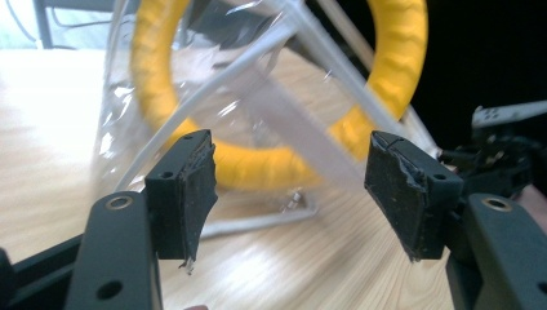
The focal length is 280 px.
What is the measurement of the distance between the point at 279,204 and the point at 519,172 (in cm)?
25.8

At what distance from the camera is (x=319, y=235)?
0.277 meters

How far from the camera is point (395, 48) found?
9.36 inches

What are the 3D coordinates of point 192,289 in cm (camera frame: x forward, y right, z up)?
(20.4, -5.9, -9.8)

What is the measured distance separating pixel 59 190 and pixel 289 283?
8.05 inches

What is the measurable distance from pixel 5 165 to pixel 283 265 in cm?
24.6

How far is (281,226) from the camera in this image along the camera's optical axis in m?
0.271

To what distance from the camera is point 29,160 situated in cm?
24.1

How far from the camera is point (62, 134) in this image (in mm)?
273

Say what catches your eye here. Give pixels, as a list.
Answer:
- ring (271,91)

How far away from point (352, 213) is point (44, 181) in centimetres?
29.6

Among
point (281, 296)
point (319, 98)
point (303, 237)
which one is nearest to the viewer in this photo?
point (281, 296)

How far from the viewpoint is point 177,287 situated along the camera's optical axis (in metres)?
0.202

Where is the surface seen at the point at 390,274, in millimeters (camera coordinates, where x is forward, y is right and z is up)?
(268, 112, -115)

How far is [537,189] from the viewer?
1.008 ft

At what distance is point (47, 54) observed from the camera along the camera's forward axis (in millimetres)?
363

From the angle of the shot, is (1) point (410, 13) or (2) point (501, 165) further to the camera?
(2) point (501, 165)

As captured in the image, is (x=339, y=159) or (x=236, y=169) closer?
(x=339, y=159)
